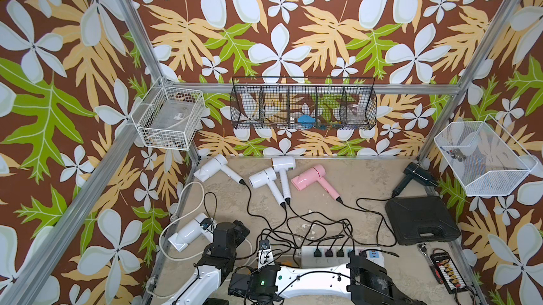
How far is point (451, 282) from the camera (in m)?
0.83
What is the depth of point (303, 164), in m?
1.21
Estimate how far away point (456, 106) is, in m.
1.00
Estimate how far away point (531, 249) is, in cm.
66.4
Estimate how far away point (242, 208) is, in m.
1.04
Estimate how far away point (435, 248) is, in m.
0.91
